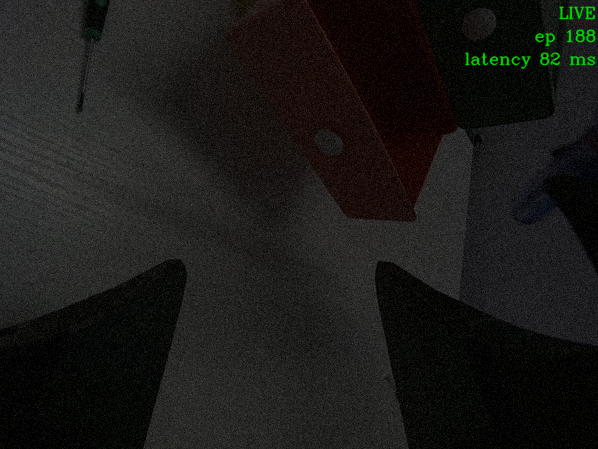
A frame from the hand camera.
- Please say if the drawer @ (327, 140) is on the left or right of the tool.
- Right
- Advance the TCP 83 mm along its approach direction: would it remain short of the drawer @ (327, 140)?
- Yes
